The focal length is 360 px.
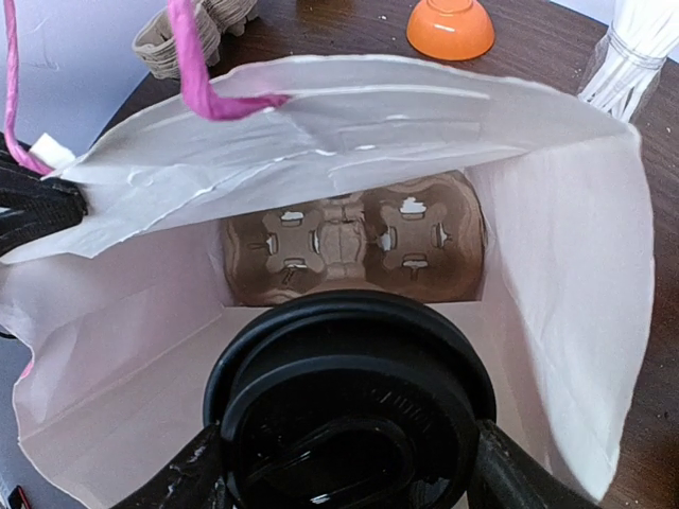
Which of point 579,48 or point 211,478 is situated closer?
point 211,478

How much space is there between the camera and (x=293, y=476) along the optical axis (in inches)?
3.22

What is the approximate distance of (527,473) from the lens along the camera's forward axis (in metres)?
0.061

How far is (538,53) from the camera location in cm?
36.8

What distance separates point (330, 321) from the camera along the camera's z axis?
0.290 ft

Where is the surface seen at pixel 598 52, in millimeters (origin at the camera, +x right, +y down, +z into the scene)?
(254, -199, 258)

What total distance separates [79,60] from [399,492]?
2.377ft

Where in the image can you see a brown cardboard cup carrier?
(349, 239)

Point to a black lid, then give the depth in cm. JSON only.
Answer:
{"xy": [349, 407], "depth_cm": 8.0}

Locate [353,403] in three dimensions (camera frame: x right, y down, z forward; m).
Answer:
(0.002, 0.036, 0.080)

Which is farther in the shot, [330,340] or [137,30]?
[137,30]

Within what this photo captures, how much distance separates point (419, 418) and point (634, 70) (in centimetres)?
34.5

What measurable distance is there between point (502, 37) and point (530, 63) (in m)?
0.057

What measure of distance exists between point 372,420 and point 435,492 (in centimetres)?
3.2

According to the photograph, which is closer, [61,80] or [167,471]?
[167,471]

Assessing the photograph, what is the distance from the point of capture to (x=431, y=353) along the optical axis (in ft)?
0.280

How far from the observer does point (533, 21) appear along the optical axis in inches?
15.24

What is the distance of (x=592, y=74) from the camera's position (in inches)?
11.24

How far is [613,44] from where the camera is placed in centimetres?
22.1
